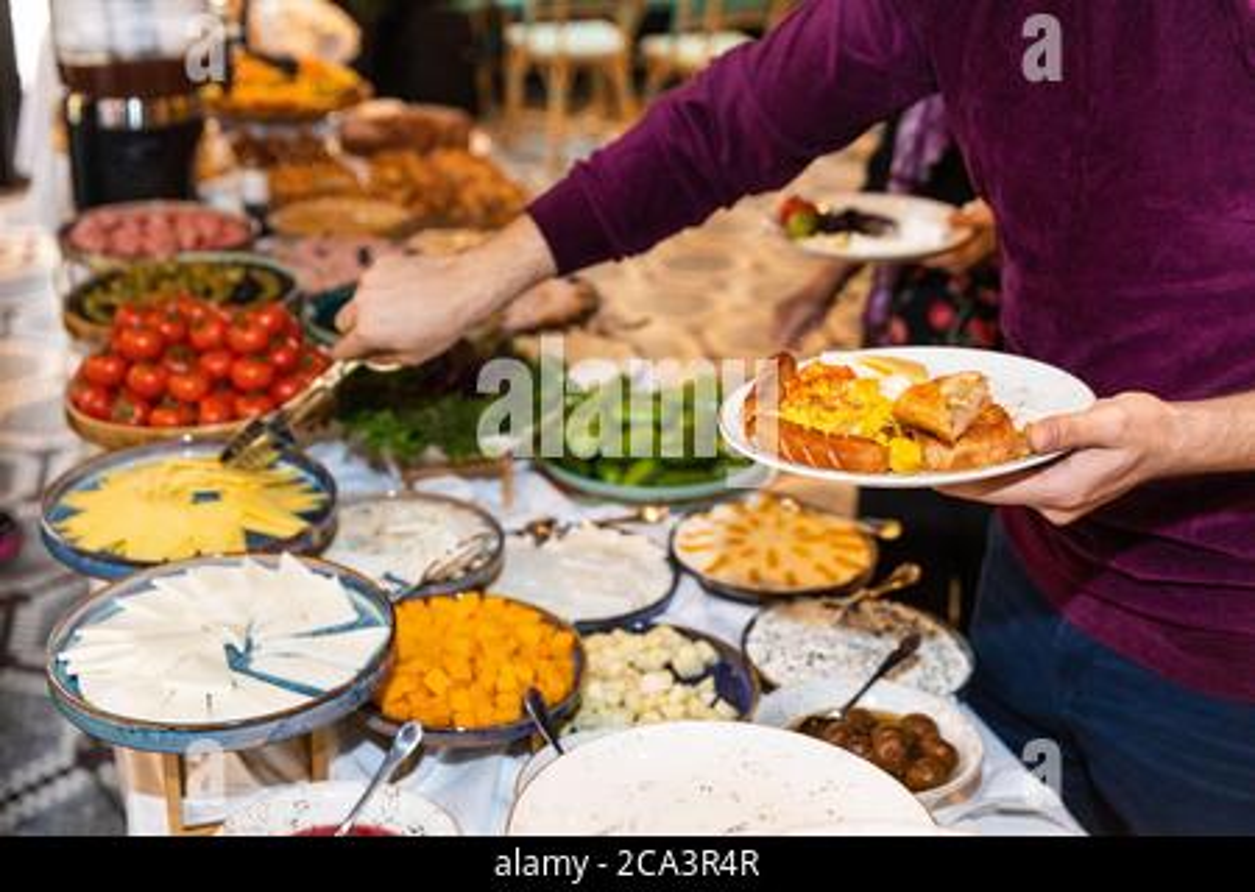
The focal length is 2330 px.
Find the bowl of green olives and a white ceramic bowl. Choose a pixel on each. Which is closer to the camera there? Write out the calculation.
Bowl of green olives: at (177, 282), depth ~ 290.6 cm
White ceramic bowl: at (336, 806), depth ~ 179.1 cm
Compare the depths: 179.1 < 290.6
Closer: white ceramic bowl
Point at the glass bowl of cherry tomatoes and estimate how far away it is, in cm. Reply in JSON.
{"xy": [188, 372], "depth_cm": 245.7}
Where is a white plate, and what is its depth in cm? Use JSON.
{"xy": [704, 784], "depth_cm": 167.0}
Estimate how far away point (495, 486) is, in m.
2.507
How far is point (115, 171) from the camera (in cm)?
335.3
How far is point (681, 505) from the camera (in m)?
2.462
